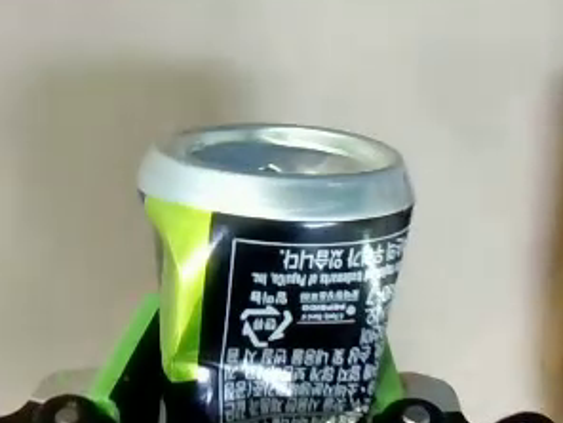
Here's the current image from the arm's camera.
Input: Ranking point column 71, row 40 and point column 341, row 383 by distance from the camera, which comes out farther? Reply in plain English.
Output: Point column 71, row 40 lies farther out.
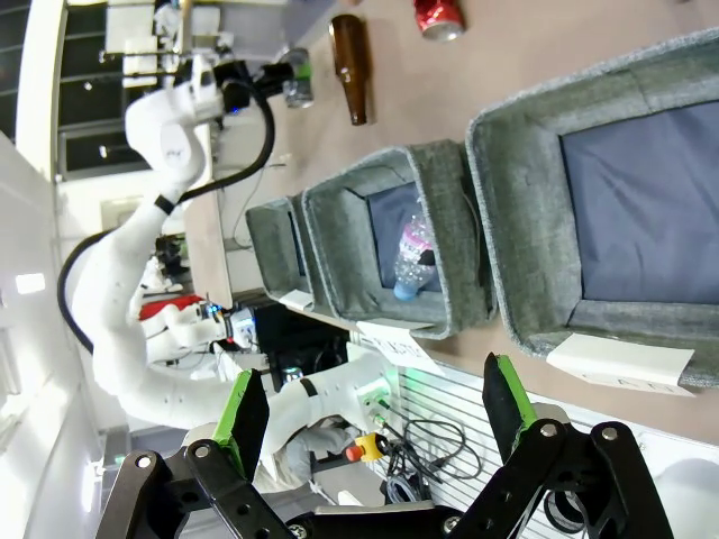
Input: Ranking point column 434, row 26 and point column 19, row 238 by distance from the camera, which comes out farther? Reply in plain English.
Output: Point column 19, row 238 lies farther out.
